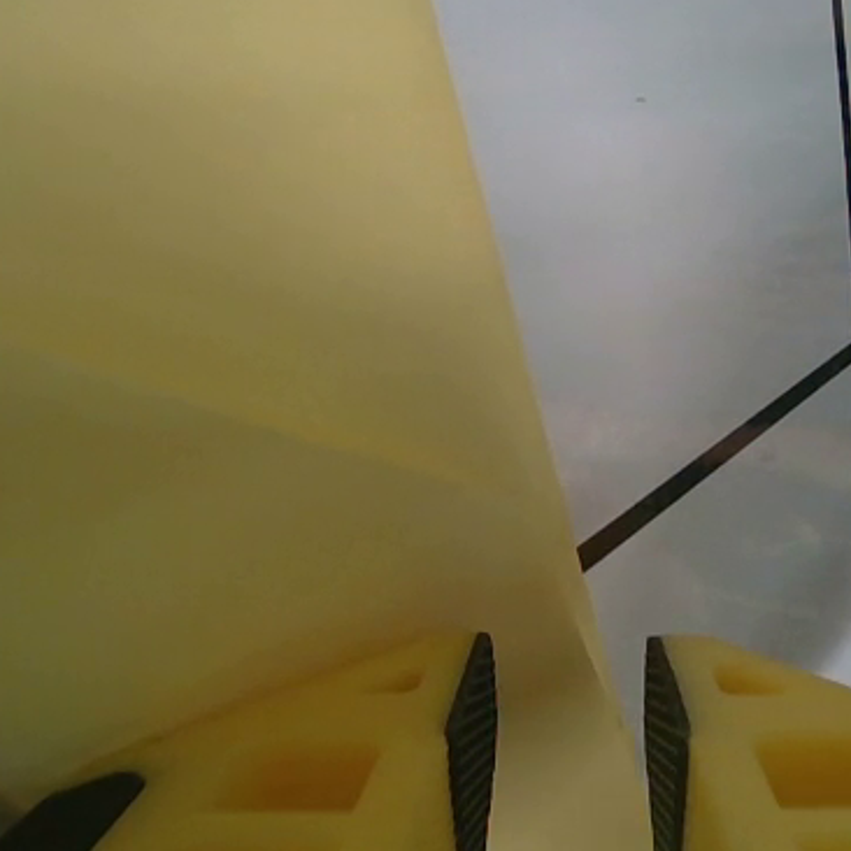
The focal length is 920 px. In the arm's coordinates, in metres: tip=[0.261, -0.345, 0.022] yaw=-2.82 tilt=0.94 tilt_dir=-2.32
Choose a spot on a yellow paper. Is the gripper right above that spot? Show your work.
Yellow paper: at (180, 433)
Going straight down, the gripper lands at: (496, 649)
Error right in the picture ≈ -0.034 m
Error up in the picture ≈ 0.027 m
Picture right, in the arm's axes = (cos(yaw), sin(yaw)) = (cos(-2.82), sin(-2.82)) = (-0.949, -0.316)
Picture up, in the arm's axes = (-sin(yaw), cos(yaw)) = (0.316, -0.949)
Move = error right · picture right + error up · picture up = -0.034 · (-0.949, -0.316) + 0.027 · (0.316, -0.949) = (0.041, -0.015) m
Target = tip + move = (0.261, -0.345) + (0.041, -0.015) = (0.302, -0.360) m
Length of the move = √(0.041² + (-0.015)²) = 0.044 m
Lined up (within 0.02 m)? 0.044 ≥ 0.02, so no
